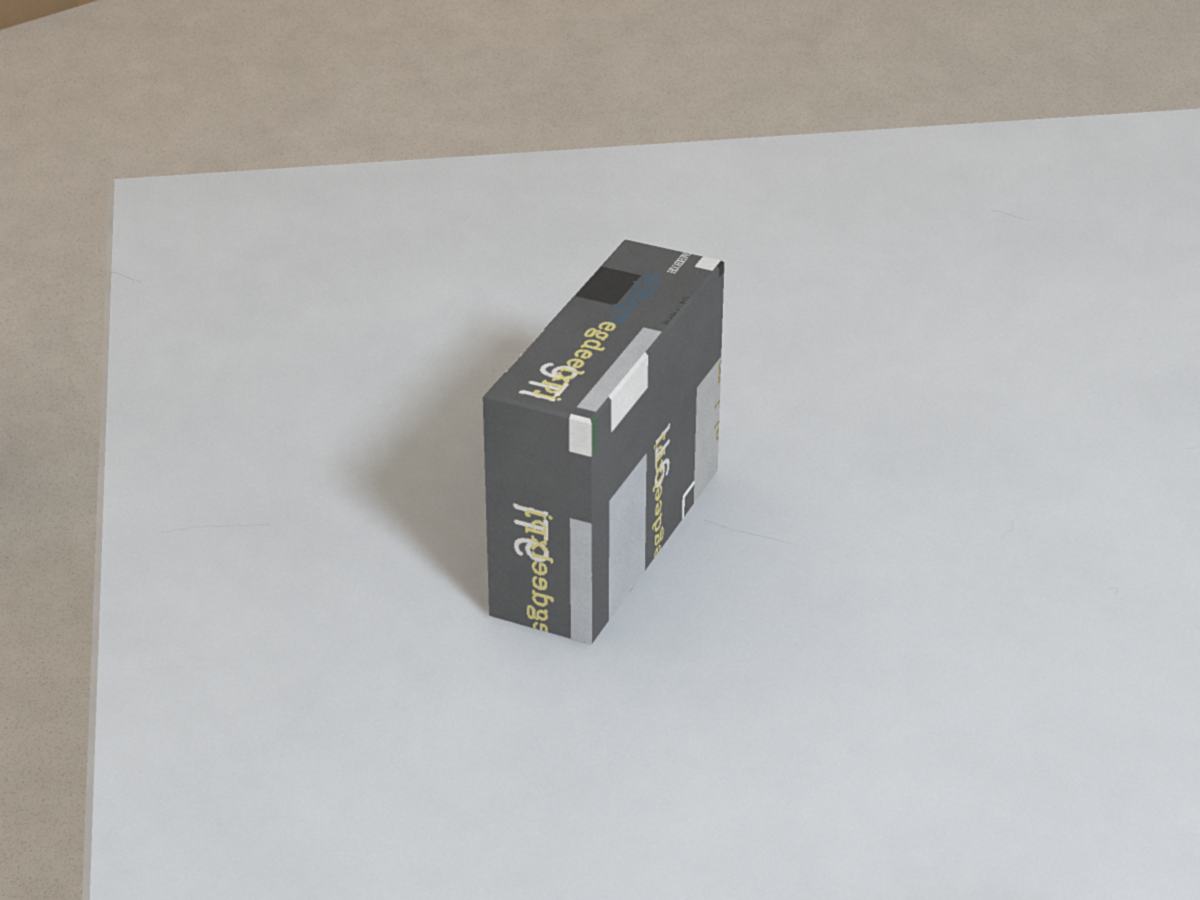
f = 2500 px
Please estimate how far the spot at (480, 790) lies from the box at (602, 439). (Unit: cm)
8.9
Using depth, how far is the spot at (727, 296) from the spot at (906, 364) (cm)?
6.5
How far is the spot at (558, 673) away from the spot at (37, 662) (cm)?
131.8
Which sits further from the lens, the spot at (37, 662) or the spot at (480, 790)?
spot at (37, 662)
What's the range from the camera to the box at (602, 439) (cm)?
60.4
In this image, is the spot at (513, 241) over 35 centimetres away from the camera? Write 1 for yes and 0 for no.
1
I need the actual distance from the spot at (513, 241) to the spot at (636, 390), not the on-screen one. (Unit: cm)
19.8
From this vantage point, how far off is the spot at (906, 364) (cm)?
74.4
